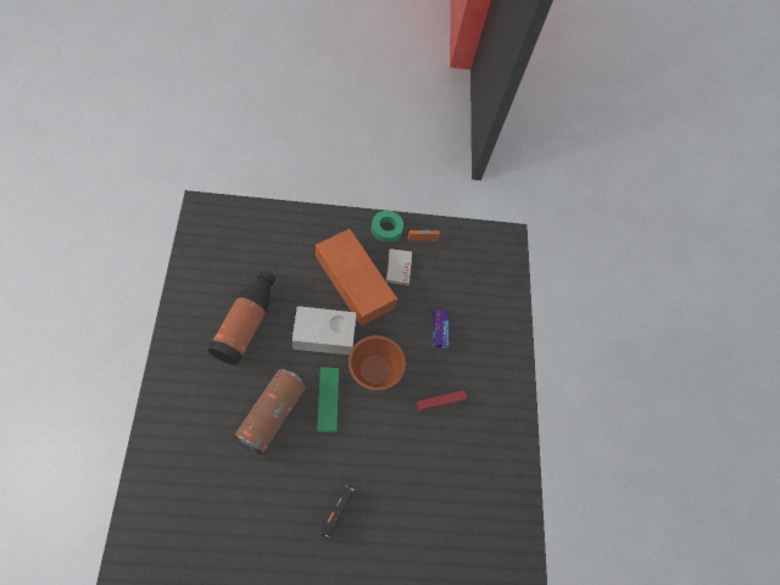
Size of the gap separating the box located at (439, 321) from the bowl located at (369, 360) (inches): 3
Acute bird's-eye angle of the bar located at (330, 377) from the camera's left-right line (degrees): 90
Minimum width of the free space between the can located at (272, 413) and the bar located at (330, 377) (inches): 1
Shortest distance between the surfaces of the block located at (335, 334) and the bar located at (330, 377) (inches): 1
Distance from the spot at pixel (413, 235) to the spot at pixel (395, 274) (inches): 3
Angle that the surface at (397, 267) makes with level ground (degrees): 0
